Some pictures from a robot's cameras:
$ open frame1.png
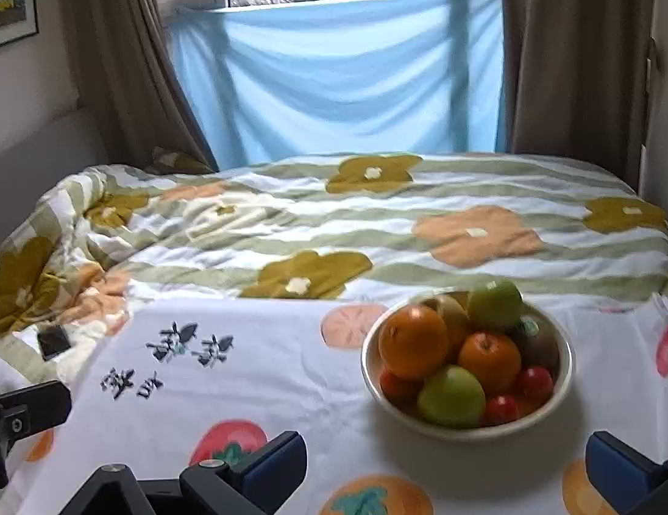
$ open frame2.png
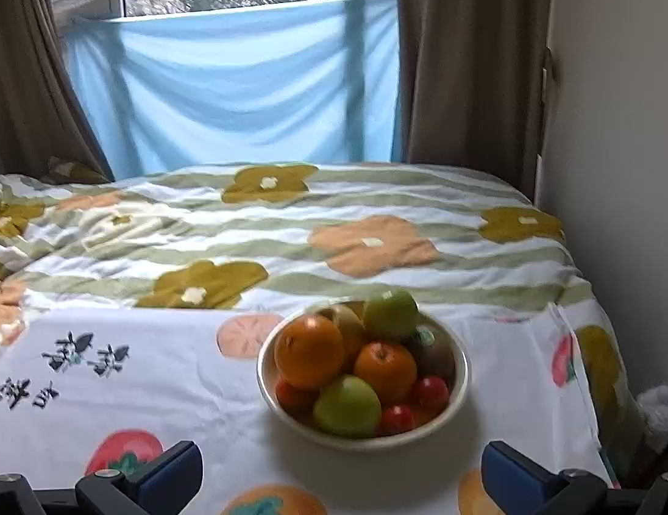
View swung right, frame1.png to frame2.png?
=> yes
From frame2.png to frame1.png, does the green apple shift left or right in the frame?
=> right
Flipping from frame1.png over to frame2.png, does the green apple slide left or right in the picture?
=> left
